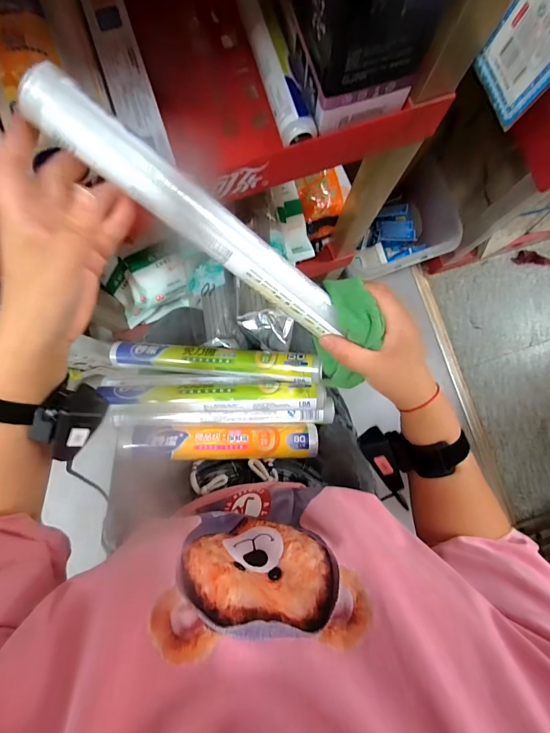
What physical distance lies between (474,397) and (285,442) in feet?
2.474

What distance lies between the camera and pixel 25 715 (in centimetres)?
16.0

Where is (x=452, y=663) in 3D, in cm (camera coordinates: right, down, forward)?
(9.3, 15.5, 18.2)

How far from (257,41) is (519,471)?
111.2 cm

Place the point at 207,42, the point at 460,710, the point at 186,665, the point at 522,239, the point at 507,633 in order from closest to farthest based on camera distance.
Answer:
1. the point at 460,710
2. the point at 186,665
3. the point at 507,633
4. the point at 207,42
5. the point at 522,239

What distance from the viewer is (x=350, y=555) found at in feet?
0.760

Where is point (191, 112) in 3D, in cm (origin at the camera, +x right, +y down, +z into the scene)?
(-9.3, -28.5, 39.2)

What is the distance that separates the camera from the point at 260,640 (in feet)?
0.626

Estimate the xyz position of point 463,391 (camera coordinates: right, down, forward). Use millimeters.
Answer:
(525, 69, 977)

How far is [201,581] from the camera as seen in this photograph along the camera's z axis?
0.222 m

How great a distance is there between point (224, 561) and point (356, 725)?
10.7 cm

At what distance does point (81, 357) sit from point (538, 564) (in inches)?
29.08

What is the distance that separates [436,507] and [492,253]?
84.7 cm

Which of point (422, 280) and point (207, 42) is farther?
point (422, 280)

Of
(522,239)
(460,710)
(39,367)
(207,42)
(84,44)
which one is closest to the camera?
(460,710)

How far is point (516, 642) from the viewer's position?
20.5cm

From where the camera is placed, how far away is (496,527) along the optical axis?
345 mm

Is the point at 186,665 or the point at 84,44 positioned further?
the point at 84,44

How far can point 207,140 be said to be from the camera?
38.7 centimetres

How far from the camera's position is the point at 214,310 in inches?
20.49

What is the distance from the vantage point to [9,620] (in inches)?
8.58

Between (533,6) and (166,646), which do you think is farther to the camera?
(533,6)

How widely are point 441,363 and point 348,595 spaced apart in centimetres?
87.2
